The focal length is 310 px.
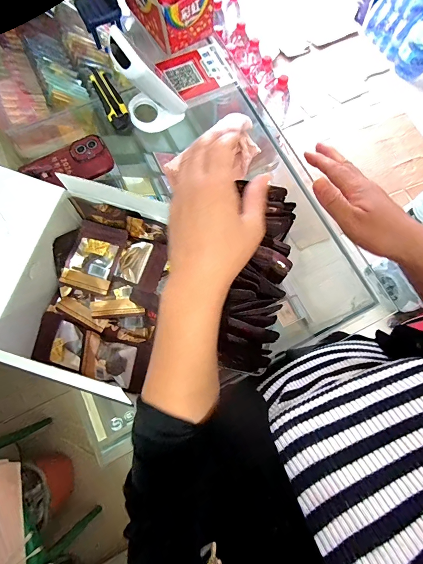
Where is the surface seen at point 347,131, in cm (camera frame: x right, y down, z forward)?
(85.8, -94.8, 196.8)

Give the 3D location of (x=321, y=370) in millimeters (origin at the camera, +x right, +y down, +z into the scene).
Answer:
(127, 101, 358)

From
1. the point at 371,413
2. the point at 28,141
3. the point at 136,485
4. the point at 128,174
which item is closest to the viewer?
the point at 371,413

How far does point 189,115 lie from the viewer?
0.987 metres

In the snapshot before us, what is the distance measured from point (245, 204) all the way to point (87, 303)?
0.993 ft

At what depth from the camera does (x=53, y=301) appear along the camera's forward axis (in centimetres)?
49.6

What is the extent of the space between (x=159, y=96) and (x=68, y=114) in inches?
13.57

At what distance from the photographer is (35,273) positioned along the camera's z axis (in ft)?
1.433

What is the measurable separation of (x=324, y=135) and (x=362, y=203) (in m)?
1.872

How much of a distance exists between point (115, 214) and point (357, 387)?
369mm

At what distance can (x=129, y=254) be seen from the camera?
0.488 meters

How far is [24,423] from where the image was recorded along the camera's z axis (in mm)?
1382

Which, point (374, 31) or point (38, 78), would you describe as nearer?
point (38, 78)

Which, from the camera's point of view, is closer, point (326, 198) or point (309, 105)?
point (326, 198)

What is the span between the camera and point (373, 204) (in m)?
0.315

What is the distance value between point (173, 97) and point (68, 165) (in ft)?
0.730

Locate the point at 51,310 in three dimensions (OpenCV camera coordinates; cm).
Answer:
(-24.6, 4.4, 47.9)

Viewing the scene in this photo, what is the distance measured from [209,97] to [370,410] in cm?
98.6

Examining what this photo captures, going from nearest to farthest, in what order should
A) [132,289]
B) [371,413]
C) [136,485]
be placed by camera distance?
1. [371,413]
2. [136,485]
3. [132,289]

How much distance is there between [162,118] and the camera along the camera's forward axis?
59.7cm

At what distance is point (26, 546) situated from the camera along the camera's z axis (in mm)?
780

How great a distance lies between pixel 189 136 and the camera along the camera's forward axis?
0.956 meters
